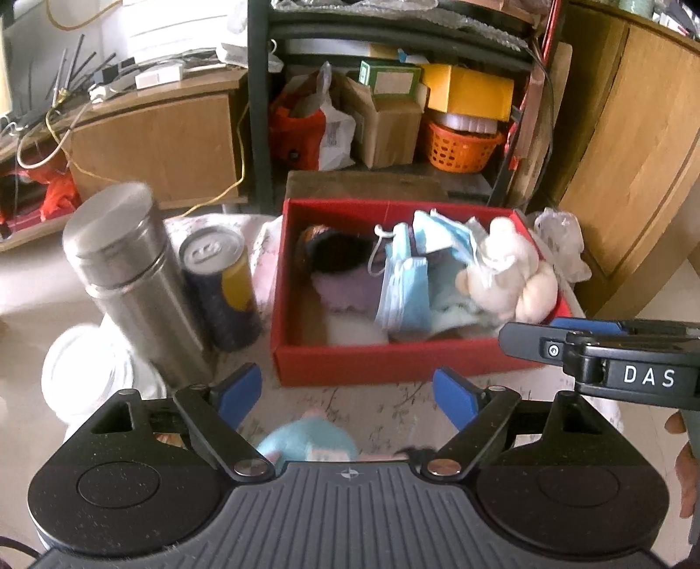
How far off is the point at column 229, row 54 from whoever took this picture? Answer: 493 mm
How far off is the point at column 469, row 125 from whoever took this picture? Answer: 697 mm
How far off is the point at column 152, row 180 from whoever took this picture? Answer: 590 mm
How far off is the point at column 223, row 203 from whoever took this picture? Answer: 668 mm
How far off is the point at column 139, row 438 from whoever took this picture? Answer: 62 mm
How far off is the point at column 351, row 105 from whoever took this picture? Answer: 672 mm
